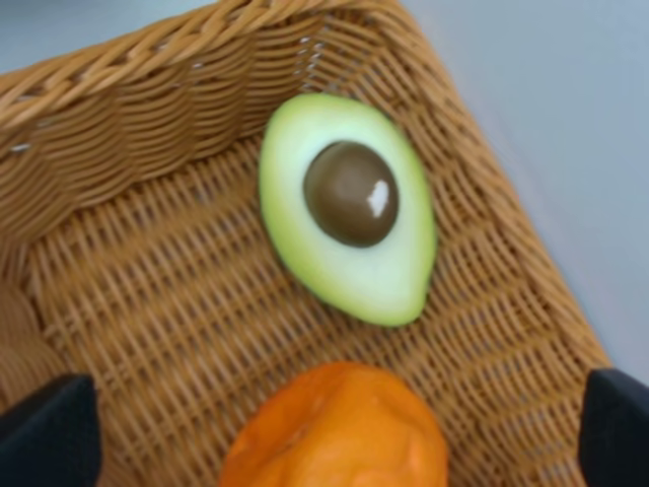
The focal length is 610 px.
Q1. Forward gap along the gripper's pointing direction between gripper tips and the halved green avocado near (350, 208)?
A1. 9 centimetres from the fingertips.

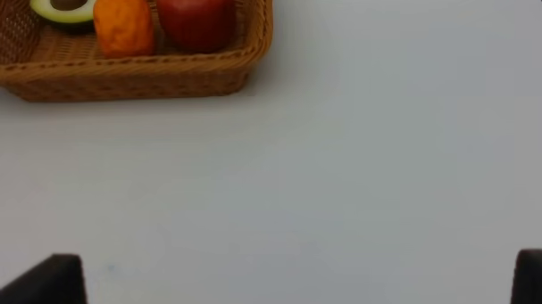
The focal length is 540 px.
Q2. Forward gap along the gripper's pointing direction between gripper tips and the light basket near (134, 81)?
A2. 40 centimetres from the fingertips.

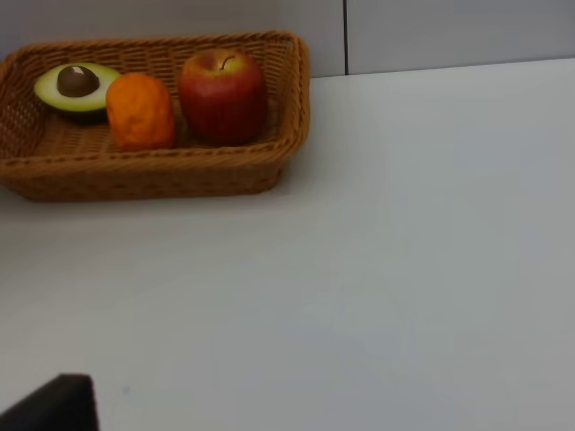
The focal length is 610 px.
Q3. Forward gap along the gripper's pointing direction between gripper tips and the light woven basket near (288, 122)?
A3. 44 centimetres from the fingertips.

